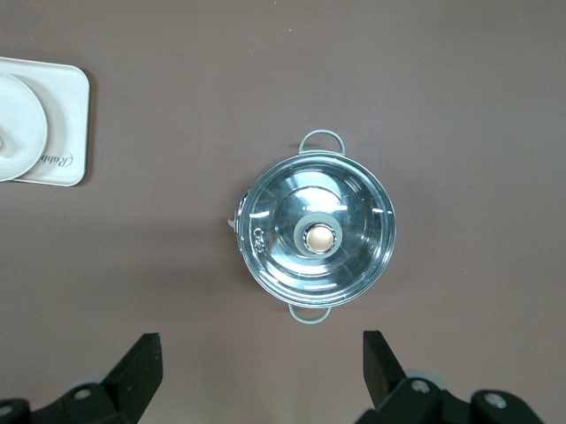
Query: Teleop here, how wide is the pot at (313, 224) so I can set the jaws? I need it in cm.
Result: Around 23.6 centimeters
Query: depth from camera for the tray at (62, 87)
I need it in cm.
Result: Around 62.6 centimeters
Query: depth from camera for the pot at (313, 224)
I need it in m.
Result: Around 0.477 meters
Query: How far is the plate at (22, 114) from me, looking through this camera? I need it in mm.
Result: Around 629 millimeters
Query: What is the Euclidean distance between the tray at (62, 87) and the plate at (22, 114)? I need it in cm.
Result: Around 9.0 centimeters
